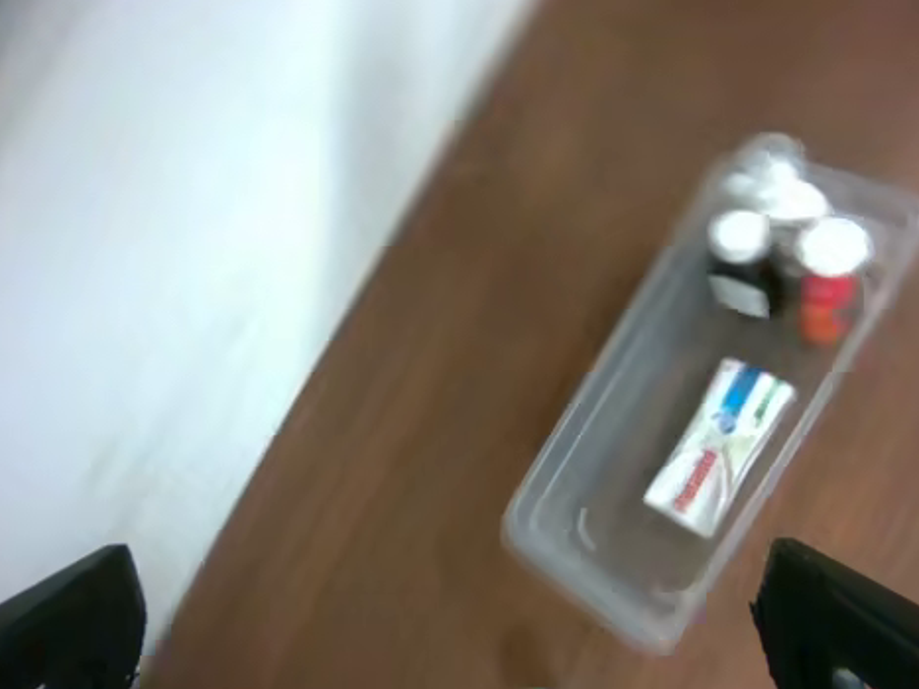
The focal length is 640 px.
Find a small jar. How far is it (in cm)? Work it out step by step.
Position in the image: (744, 280)
Endpoints: (711, 264), (774, 264)
Apparent size = 774 - 711 = 63 px
Actual size ≈ 4.0 cm
Depth = focal length · actual size / apparent size = 640 · 4.0 / 63 = 40.6 cm
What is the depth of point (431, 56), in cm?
65.6
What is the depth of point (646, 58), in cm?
60.0
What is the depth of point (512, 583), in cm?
52.1
